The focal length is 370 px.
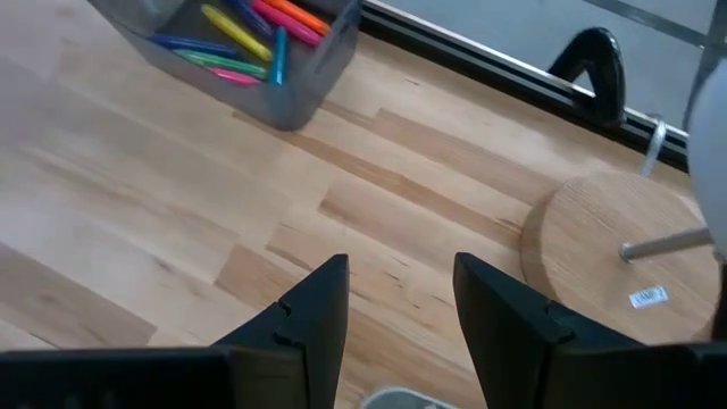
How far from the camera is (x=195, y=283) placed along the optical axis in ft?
0.938

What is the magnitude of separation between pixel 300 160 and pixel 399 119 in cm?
9.8

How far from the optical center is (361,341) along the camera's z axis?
0.279 meters

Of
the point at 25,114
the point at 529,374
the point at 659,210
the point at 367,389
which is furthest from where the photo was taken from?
the point at 25,114

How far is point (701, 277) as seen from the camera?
0.274m

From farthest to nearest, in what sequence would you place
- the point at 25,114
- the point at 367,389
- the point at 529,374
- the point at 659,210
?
the point at 25,114, the point at 659,210, the point at 367,389, the point at 529,374

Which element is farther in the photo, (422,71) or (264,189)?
(422,71)

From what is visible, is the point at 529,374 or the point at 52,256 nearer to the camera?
the point at 529,374

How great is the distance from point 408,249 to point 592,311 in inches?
5.55

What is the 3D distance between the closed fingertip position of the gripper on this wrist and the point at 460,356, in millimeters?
203

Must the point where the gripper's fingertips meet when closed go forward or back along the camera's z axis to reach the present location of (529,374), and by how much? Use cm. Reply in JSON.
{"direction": "back", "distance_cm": 4.4}

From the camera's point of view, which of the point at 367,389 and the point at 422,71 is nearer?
the point at 367,389

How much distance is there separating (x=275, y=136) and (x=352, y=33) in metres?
0.113

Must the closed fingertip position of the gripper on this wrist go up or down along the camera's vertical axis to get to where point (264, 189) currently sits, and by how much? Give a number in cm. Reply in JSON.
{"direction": "up", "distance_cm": 3.3}

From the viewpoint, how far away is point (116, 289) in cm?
28.1

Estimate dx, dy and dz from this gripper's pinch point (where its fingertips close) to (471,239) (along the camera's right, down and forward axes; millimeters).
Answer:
(74, 9, 198)

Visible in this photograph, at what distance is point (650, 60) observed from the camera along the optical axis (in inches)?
54.69

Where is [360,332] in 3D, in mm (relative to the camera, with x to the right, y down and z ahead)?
(-8, 97, 281)

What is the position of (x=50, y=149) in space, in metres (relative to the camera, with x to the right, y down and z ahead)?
(-0.276, -0.049, 0.313)

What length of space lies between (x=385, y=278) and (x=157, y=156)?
223 millimetres

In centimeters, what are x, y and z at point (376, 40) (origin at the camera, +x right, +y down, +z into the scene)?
(0.6, -16.5, 36.4)

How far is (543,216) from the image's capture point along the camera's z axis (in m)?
0.286

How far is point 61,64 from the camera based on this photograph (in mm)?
338

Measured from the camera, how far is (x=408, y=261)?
0.981ft

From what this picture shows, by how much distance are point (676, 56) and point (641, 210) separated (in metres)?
1.604

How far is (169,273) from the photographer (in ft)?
0.942

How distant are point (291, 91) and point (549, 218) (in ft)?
0.720
